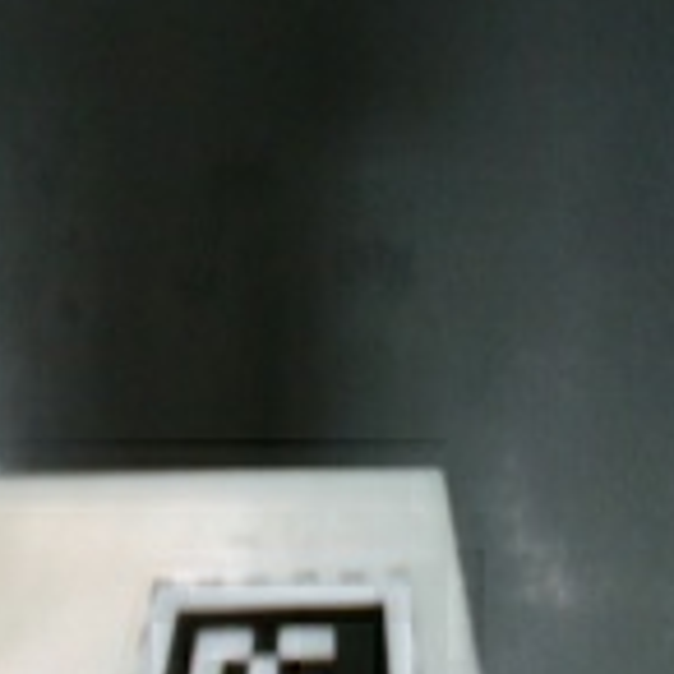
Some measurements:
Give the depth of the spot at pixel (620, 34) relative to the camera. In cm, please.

Approx. 12.0 centimeters.

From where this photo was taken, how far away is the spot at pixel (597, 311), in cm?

Approx. 12.9 centimeters.

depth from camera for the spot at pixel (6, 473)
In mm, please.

Approx. 139 millimeters.

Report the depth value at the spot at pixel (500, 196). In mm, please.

Approx. 125 millimeters.

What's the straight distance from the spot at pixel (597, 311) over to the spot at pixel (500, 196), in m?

Approx. 0.021 meters.

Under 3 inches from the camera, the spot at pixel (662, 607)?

Nope.

